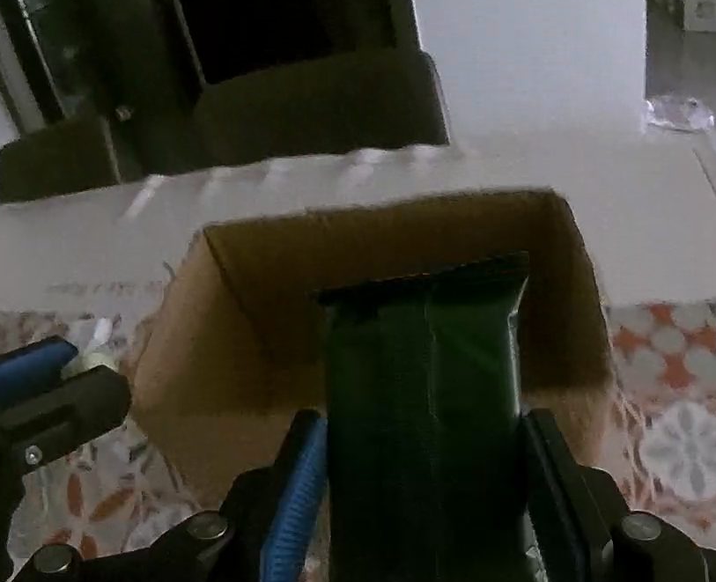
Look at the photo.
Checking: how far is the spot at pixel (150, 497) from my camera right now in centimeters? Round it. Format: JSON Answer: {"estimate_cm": 38}
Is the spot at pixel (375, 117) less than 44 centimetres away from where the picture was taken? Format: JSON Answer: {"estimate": false}
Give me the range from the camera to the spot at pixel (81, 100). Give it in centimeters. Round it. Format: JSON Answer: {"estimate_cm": 176}
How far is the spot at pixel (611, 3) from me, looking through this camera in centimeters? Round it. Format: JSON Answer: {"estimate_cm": 110}
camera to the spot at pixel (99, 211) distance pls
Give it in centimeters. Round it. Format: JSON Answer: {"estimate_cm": 77}
